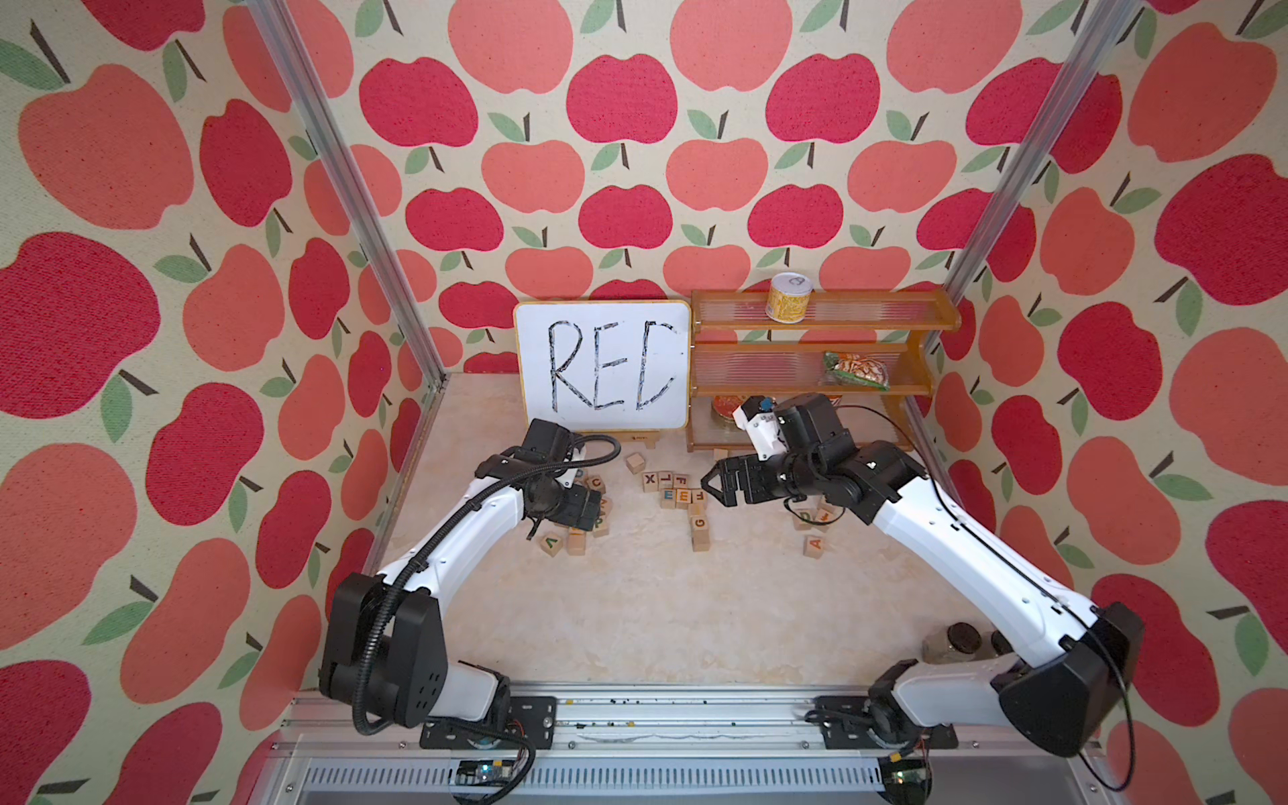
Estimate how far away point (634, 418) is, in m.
1.05
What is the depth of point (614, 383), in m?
1.01
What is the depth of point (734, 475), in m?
0.67
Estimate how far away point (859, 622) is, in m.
0.85
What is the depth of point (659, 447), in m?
1.08
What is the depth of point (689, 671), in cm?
80.4
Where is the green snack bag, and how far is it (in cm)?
(859, 367), 95.5 cm
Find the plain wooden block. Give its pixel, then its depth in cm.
(636, 464), 103.2 cm
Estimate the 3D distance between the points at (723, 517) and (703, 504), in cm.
5.1
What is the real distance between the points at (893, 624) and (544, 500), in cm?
65.3
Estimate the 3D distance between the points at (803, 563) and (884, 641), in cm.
17.7
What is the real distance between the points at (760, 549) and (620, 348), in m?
0.48
